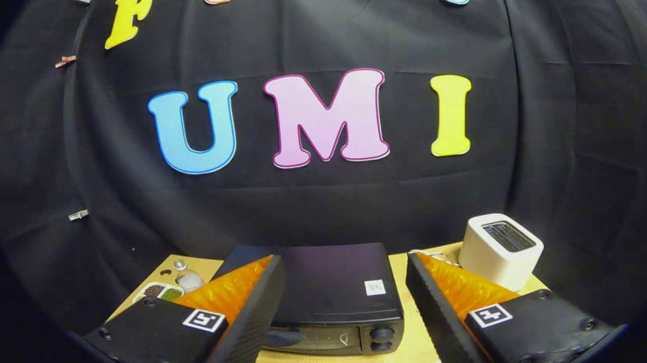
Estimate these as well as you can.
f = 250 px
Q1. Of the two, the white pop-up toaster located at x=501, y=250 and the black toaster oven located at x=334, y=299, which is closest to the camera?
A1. The black toaster oven.

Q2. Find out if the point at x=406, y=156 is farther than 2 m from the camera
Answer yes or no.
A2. No.

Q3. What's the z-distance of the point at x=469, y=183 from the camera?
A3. Roughly 0.837 m.

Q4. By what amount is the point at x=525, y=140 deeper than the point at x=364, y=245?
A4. Roughly 0.272 m.

